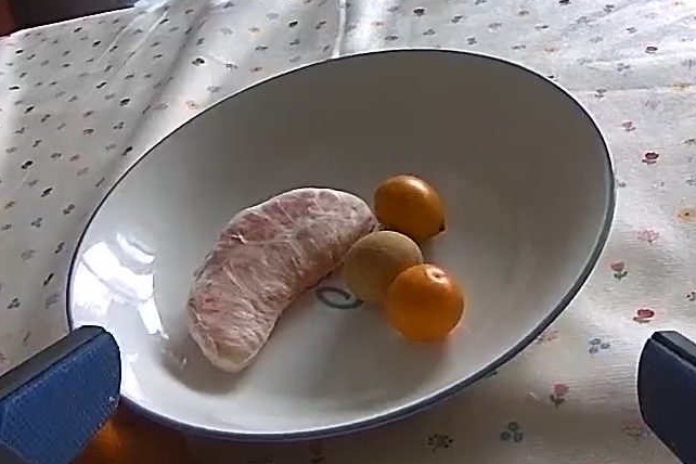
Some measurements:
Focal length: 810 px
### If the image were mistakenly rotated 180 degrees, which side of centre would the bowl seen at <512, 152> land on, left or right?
left

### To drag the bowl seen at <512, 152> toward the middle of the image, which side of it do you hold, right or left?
left

